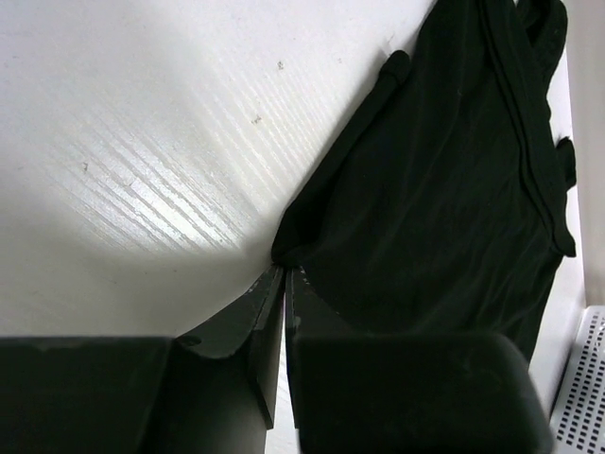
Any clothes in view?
Yep
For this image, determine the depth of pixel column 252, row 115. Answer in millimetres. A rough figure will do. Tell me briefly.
The depth is 140 millimetres.
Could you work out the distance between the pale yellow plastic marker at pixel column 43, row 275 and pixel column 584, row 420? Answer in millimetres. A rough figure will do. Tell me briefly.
I don't see any pale yellow plastic marker in this image.
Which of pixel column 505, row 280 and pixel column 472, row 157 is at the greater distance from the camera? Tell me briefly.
Pixel column 505, row 280 is farther.
